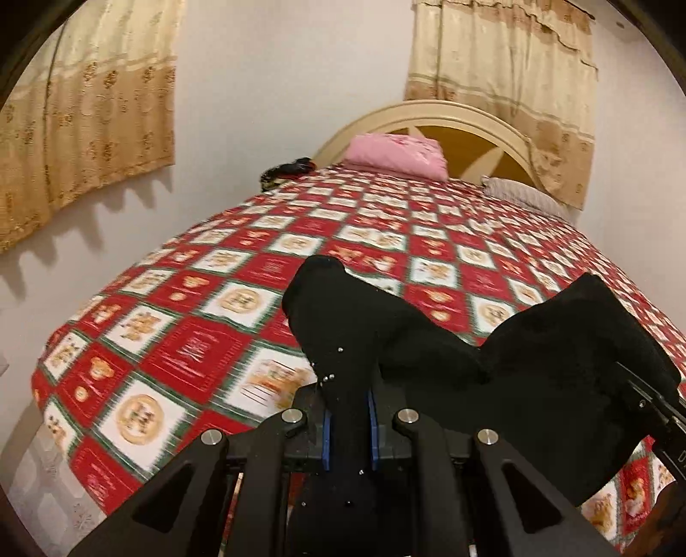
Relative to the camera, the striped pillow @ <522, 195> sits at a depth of 117.7 centimetres.
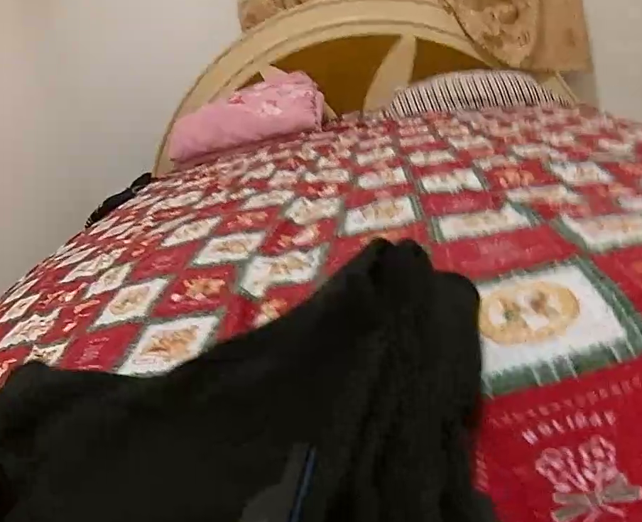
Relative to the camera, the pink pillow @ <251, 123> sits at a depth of 145.6 centimetres.
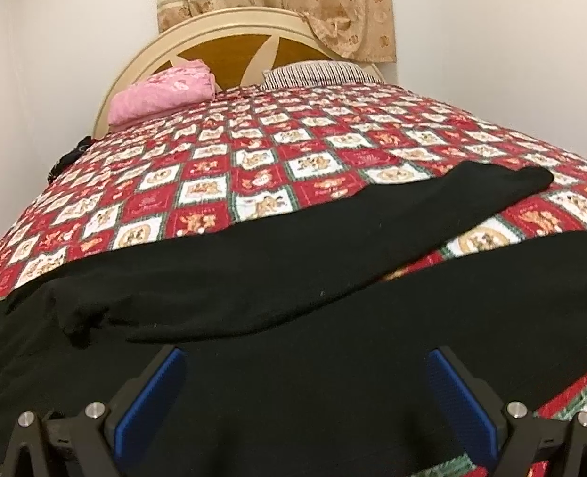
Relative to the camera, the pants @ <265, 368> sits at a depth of 16.9 centimetres.
